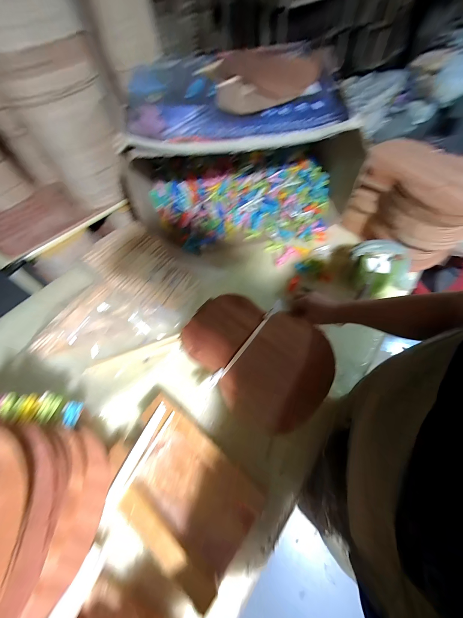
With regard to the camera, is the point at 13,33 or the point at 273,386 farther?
the point at 13,33

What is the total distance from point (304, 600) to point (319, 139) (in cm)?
151.0

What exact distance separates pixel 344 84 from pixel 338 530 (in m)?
1.739

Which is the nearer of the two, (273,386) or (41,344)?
(273,386)

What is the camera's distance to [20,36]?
55.3 centimetres

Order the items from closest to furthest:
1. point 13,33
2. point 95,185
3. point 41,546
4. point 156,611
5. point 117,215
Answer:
point 41,546
point 156,611
point 13,33
point 95,185
point 117,215

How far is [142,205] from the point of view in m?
0.857

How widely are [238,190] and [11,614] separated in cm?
97.7

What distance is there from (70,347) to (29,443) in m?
0.313

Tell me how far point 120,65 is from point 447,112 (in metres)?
1.449

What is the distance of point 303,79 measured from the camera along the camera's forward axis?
2.528 feet

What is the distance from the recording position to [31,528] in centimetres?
28.6

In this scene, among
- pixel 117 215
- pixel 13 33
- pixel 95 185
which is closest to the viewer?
pixel 13 33

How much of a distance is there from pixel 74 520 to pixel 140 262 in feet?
1.709

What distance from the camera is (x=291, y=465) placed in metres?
0.460

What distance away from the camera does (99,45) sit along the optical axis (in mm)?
689

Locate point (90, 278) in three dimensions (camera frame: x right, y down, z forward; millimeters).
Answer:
(-450, -98, 756)

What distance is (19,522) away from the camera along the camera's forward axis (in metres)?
0.273

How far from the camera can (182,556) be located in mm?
358

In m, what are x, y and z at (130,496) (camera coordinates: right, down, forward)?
(-0.172, 0.317, 0.400)

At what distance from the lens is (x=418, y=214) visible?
0.542 metres

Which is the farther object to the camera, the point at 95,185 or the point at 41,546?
the point at 95,185

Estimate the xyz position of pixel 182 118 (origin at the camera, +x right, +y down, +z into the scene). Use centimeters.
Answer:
(-11.5, -44.8, 55.8)
